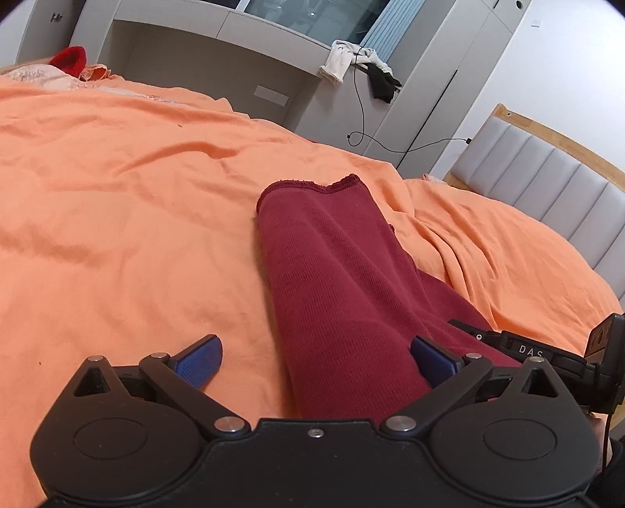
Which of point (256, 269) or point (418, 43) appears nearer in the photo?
point (256, 269)

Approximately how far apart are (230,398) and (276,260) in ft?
0.32

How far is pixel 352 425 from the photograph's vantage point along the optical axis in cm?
6.1

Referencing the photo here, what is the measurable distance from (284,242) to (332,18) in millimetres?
2669

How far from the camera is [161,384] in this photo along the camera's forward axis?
7.5cm

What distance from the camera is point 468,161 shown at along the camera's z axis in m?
1.37

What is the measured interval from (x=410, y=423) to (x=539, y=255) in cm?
62.9

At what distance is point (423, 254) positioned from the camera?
1.298ft

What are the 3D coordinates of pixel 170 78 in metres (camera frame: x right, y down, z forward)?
(-1.115, -1.419, 1.606)

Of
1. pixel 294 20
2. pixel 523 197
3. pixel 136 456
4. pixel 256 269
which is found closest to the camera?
pixel 136 456

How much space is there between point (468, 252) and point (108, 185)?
504 millimetres

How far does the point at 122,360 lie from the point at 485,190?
1.51 meters

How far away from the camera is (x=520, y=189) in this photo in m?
1.07

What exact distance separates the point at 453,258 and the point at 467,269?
3.3 centimetres

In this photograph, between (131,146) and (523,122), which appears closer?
(131,146)

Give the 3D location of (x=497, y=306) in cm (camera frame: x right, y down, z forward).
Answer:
(28.7, 5.6, 42.1)

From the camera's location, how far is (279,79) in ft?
6.02

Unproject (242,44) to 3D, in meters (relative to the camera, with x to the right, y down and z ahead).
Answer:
(-0.440, -1.262, 1.229)

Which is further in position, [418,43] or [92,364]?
[418,43]

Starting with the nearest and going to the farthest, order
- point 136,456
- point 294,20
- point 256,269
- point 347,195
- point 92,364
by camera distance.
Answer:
point 136,456
point 92,364
point 256,269
point 347,195
point 294,20

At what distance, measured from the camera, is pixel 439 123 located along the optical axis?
1752 millimetres

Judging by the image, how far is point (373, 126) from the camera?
168.0cm

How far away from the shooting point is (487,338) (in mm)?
226
